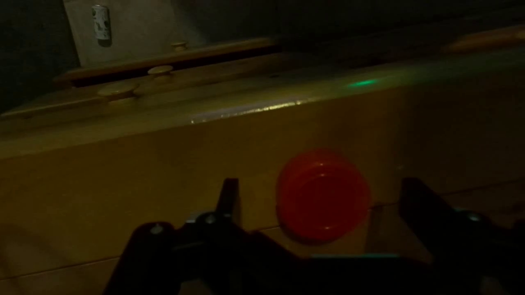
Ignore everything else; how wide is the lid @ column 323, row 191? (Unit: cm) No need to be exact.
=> Best guess: 6 centimetres.
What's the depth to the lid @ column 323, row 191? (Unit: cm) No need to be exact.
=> Maybe 18 centimetres.
